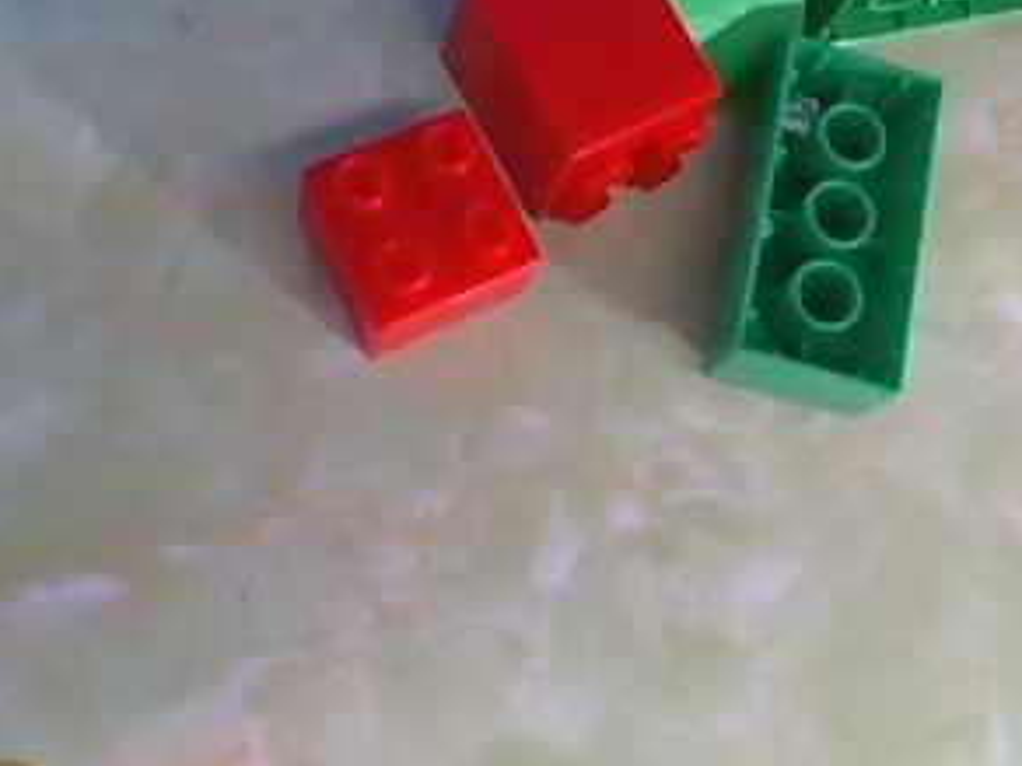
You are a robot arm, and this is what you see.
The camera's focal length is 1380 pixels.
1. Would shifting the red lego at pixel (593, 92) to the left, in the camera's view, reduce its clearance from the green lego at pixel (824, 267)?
no
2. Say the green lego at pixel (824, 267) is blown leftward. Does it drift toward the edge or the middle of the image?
the middle
